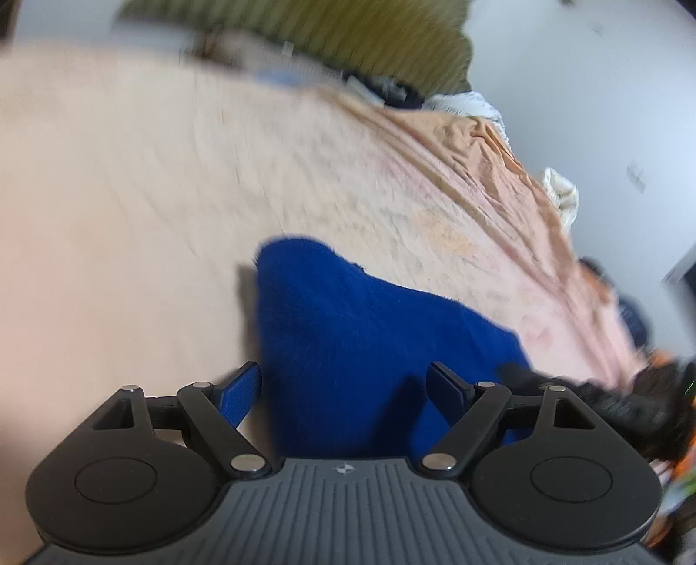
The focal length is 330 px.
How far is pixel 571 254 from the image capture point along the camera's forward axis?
59.6 cm

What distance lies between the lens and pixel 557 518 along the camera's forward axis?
0.038 metres

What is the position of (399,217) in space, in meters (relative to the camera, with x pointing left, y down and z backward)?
(-0.061, -0.078, -0.351)

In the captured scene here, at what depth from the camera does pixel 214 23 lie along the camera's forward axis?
0.819 metres

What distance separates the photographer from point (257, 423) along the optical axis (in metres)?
0.129

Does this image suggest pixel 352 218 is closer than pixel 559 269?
Yes

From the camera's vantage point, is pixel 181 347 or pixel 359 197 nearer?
pixel 181 347

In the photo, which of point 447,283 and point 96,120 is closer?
point 96,120

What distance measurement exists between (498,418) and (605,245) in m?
2.090

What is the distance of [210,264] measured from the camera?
7.22 inches

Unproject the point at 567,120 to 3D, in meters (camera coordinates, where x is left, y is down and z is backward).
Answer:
(-1.409, -1.067, -1.499)

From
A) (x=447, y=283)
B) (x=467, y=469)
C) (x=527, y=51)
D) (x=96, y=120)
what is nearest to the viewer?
(x=467, y=469)

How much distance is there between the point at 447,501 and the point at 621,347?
2.338 feet

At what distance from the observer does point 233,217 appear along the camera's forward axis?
21.9 cm

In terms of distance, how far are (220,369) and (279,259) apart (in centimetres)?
6.6

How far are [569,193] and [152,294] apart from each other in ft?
3.291

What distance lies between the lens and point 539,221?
65.8 cm

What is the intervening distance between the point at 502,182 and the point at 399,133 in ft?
1.005

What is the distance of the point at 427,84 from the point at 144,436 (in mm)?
1972

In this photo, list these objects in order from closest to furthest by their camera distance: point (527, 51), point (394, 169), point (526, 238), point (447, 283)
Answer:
point (447, 283) → point (394, 169) → point (526, 238) → point (527, 51)

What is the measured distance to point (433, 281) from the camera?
1.001ft

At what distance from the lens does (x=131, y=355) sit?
0.125m

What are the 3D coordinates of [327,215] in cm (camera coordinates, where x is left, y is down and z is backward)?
(1.5, -6.4, -28.4)
